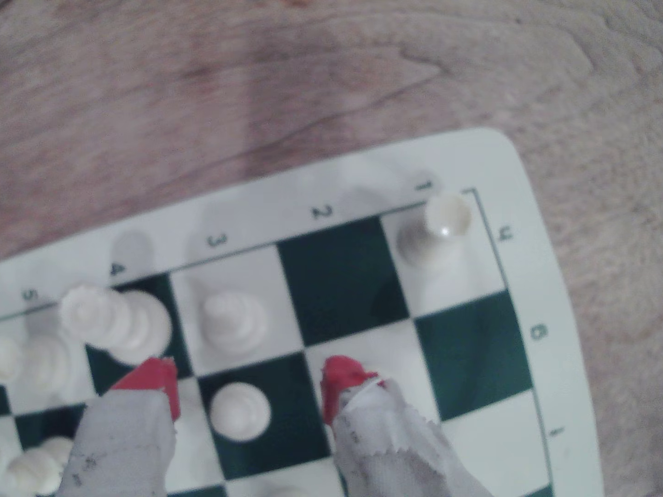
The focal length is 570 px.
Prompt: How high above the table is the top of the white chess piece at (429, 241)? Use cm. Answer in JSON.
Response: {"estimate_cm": 3}

